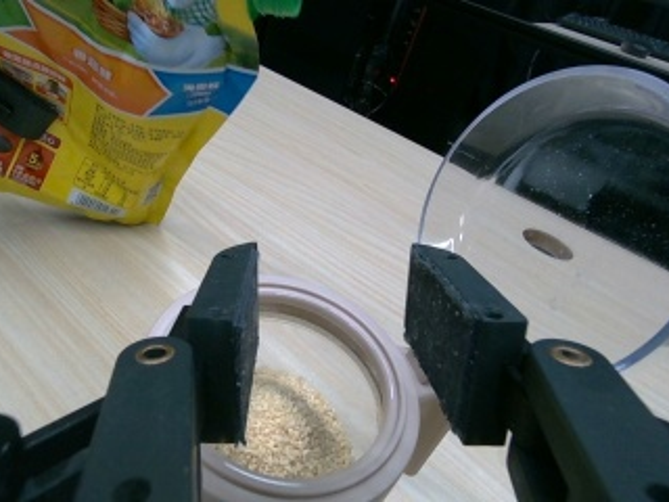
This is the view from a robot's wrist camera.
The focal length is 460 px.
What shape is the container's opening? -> Round
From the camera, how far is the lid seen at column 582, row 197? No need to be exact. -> 5 in
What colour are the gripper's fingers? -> Black
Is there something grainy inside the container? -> Yes, there are small tan granules inside it.
